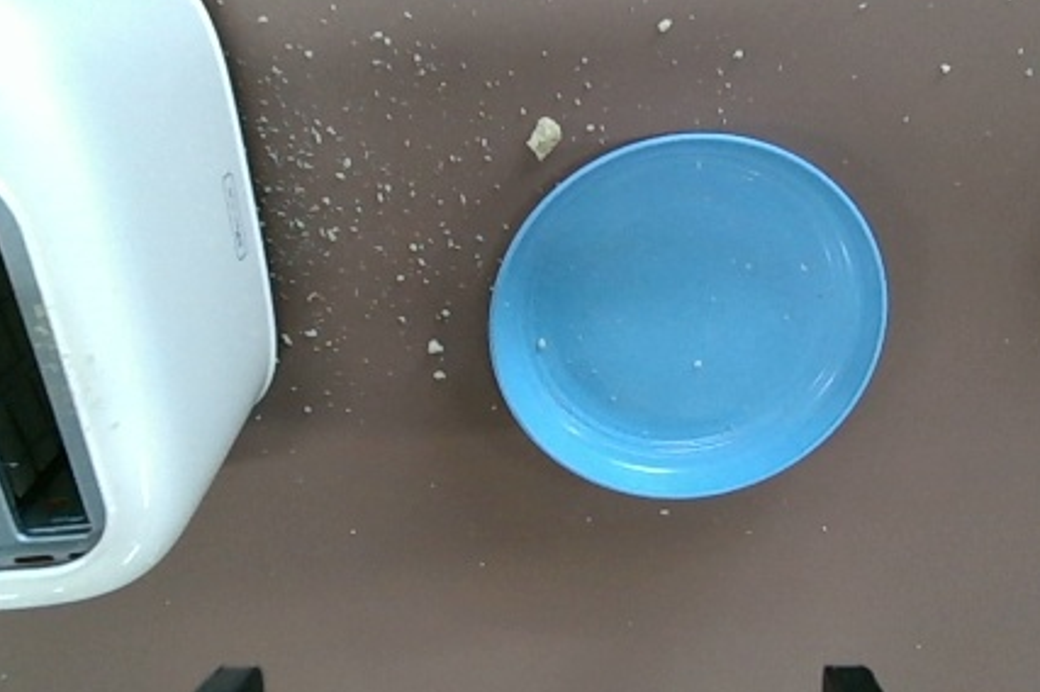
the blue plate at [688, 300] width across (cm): 19.6
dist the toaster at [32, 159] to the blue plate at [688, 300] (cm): 29.6
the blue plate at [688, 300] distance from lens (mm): 480
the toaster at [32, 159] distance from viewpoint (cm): 27.3
